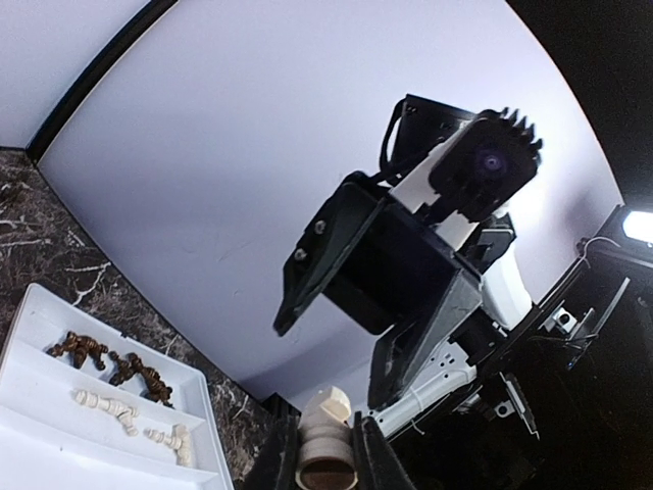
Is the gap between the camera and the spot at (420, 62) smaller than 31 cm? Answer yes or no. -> No.
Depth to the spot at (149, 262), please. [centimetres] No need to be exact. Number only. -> 62
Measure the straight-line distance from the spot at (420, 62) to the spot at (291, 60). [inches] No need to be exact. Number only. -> 10
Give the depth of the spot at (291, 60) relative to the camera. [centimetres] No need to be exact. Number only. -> 57
